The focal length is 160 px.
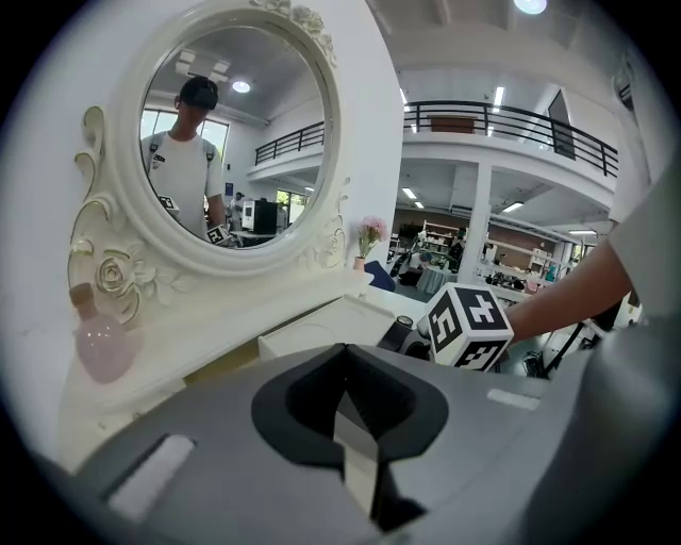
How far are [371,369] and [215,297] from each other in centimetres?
30.9

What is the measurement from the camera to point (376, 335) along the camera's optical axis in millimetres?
283

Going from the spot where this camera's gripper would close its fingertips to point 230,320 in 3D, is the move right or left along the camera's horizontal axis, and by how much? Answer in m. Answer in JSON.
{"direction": "left", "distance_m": 0.199}

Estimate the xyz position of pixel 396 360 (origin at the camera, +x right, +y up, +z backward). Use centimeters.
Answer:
(3.0, -5.2, -8.1)

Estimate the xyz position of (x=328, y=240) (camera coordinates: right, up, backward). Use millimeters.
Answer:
(-48, 90, -495)

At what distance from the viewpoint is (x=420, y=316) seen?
50.2 cm

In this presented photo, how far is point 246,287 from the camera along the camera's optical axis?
0.304m

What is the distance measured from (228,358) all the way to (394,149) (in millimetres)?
1222

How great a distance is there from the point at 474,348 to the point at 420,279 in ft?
10.982

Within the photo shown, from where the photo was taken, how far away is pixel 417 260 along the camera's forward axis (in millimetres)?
3494

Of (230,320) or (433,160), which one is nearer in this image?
(230,320)

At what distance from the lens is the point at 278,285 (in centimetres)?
37.2

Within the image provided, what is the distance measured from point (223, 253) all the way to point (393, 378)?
1.011 ft

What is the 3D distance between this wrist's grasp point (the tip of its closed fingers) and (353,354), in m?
0.018

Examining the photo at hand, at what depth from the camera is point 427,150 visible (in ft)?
7.551

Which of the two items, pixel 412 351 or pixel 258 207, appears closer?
pixel 412 351

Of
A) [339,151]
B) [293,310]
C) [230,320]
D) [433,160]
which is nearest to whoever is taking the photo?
[230,320]

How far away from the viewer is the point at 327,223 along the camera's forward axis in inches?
18.54

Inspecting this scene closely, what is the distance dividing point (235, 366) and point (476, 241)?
3073 mm

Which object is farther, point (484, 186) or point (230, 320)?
point (484, 186)

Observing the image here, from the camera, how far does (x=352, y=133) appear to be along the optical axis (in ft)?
1.409

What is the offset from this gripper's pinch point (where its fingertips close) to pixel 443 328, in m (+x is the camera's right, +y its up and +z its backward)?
(0.099, -0.011, -0.041)

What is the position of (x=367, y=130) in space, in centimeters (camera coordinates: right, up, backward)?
(9.9, 57.1, -53.6)

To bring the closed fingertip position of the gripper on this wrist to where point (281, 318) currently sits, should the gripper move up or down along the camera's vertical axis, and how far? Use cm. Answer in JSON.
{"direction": "down", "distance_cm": 3.6}

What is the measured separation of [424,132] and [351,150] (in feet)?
10.008

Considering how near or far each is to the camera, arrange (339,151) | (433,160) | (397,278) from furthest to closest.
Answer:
(397,278) > (433,160) > (339,151)

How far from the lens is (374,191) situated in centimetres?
73.3
